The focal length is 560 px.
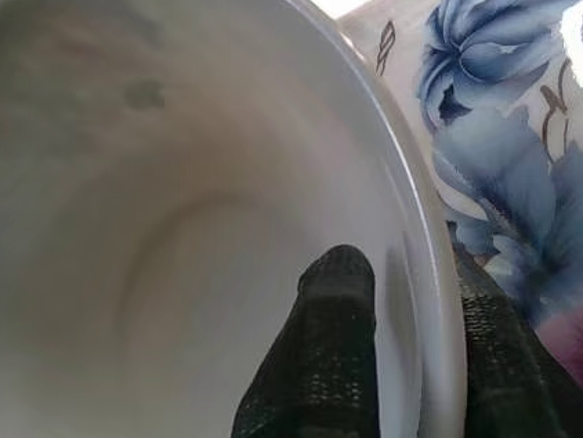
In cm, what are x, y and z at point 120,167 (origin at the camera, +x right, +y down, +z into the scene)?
(-4.3, -1.3, 14.6)

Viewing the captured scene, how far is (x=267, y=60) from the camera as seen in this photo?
102 millimetres

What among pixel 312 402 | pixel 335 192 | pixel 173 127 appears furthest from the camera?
pixel 173 127

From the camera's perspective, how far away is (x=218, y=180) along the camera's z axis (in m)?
0.140

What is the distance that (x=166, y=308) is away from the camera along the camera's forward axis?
0.152 metres

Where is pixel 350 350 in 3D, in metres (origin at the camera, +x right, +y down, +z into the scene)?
(0.007, 0.015, 0.064)

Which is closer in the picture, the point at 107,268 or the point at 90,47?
the point at 90,47

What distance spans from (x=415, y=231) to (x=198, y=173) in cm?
8.3

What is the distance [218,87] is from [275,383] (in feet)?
0.246

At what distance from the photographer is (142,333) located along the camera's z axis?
0.506 feet

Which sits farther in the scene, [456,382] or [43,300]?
[43,300]

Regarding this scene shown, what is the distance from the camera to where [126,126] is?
0.457ft

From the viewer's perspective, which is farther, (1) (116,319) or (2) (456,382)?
(1) (116,319)

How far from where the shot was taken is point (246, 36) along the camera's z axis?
10.1cm

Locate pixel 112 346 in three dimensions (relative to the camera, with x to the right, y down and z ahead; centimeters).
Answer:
(-4.8, 3.5, 15.6)

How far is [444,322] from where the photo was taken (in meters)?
0.065

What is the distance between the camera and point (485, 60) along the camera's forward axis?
14.1 centimetres

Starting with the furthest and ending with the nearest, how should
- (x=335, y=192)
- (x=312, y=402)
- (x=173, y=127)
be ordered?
(x=173, y=127), (x=335, y=192), (x=312, y=402)

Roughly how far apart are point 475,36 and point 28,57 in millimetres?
107

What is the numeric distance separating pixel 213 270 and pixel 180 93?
45mm

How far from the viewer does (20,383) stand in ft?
0.504

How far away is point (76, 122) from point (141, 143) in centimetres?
1.5

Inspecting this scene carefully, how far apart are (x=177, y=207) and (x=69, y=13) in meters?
0.052
